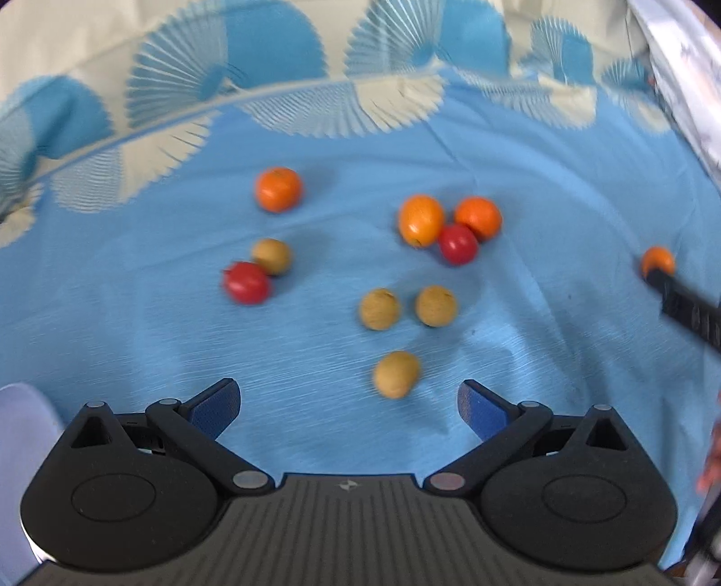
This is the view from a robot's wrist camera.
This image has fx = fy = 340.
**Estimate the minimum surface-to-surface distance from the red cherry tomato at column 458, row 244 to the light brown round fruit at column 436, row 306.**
3.2 centimetres.

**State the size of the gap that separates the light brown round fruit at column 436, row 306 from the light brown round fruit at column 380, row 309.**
1.1 centimetres.

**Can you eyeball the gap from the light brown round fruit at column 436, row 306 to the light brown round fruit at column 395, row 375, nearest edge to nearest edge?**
2.6 centimetres.

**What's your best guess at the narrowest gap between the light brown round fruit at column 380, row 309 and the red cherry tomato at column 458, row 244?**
5.5 centimetres.

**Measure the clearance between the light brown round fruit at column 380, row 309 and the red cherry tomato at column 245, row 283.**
6.1 centimetres.

